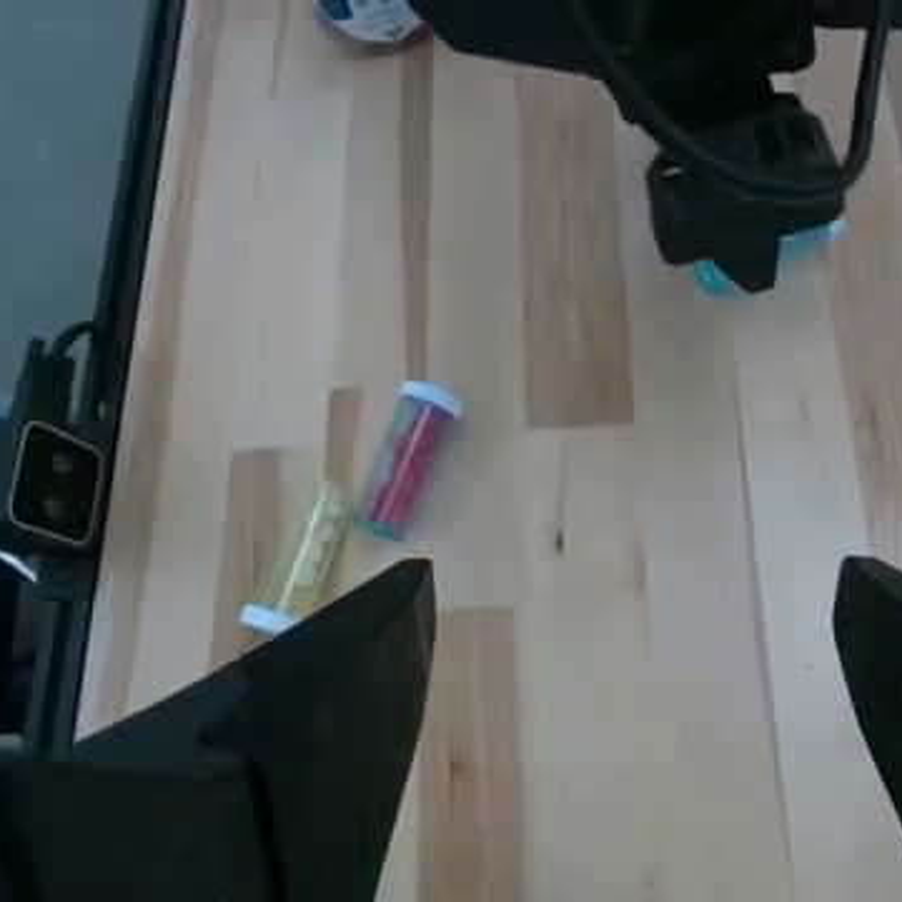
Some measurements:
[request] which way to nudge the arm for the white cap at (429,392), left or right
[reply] Left
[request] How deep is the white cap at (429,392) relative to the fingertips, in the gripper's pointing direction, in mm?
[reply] Approximately 223 millimetres
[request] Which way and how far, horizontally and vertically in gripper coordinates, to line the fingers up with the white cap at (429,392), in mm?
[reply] Left by 65 millimetres / down by 35 millimetres
